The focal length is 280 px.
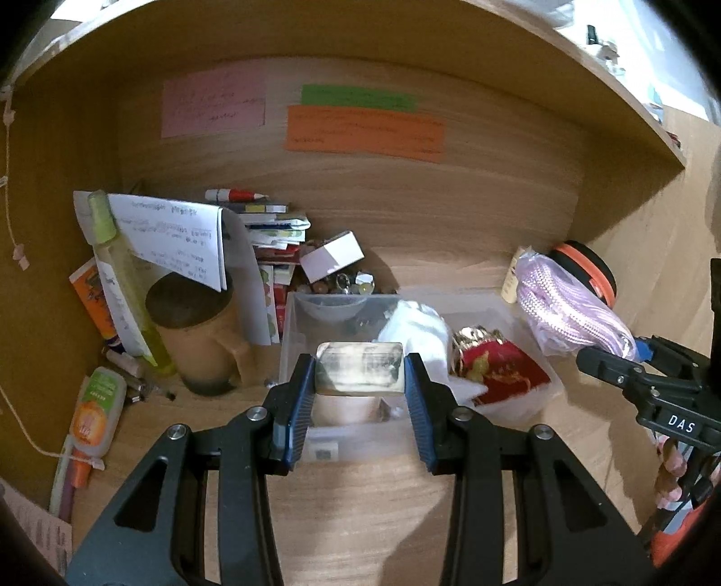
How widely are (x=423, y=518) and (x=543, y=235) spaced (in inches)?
19.35

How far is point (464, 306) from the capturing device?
1.108 ft

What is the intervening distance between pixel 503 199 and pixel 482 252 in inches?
3.85

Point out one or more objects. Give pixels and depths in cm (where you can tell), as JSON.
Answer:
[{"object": "clear plastic bin", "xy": [534, 352]}, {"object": "brown mug", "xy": [198, 334], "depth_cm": 19.9}, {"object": "small clear rectangular case", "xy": [359, 370]}, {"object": "yellow-green bottle", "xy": [122, 280], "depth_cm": 18.3}]

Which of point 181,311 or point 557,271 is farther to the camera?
point 181,311

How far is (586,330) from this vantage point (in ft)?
0.399

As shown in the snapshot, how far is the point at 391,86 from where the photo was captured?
0.901 feet

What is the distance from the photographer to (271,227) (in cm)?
27.4

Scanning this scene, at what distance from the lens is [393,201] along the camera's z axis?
1.207 ft

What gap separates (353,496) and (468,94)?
475 millimetres

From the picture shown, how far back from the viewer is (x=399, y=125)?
0.307m

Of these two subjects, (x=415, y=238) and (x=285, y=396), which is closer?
(x=285, y=396)

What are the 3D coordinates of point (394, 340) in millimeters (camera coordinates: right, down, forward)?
(27, 37, 214)

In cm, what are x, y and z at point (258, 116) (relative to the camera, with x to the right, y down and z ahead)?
(-12.4, -21.5, 27.2)

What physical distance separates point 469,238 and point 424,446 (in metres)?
0.401

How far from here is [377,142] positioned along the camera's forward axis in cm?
31.7

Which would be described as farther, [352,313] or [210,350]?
[352,313]

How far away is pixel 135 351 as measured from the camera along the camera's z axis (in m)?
0.254
